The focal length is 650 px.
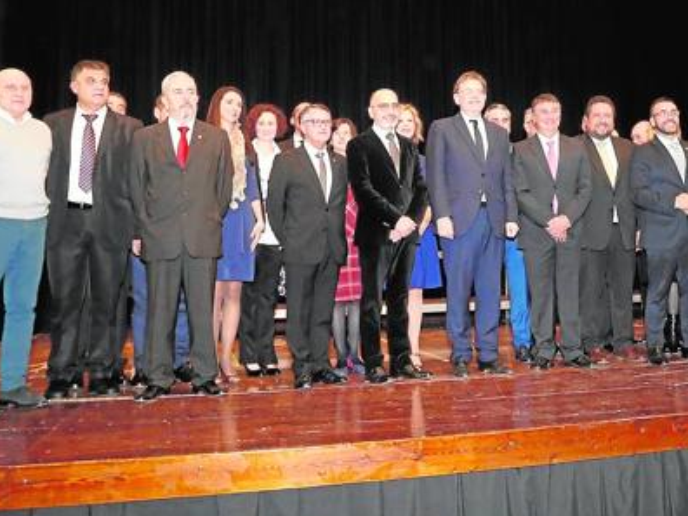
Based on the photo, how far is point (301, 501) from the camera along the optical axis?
2.14 meters

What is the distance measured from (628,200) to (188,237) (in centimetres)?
268

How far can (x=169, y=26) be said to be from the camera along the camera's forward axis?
8.45 meters

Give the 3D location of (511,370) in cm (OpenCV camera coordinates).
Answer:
(91, 61, 347)

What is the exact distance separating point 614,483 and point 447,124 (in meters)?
1.98

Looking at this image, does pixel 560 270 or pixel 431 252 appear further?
pixel 431 252

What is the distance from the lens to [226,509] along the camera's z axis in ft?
6.91

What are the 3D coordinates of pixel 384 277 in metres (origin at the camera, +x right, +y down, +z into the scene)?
(0.21, 0.10, 3.31)

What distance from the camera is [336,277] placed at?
3.39m

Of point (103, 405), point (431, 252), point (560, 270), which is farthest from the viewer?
point (431, 252)

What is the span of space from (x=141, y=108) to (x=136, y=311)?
217 inches

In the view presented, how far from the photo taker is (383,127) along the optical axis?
11.0 ft

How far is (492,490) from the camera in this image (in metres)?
2.19

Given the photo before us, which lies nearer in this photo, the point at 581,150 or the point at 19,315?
the point at 19,315

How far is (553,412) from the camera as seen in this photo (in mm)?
2344

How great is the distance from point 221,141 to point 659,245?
255 cm

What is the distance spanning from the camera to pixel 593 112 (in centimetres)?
400

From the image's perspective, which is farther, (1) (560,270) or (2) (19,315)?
(1) (560,270)

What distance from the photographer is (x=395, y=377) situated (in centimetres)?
334

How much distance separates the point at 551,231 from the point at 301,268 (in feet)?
4.45

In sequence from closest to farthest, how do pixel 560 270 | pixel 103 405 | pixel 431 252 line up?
pixel 103 405
pixel 560 270
pixel 431 252

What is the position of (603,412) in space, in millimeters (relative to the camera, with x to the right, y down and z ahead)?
(950, 565, 2309)

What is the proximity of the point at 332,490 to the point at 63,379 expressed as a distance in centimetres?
163
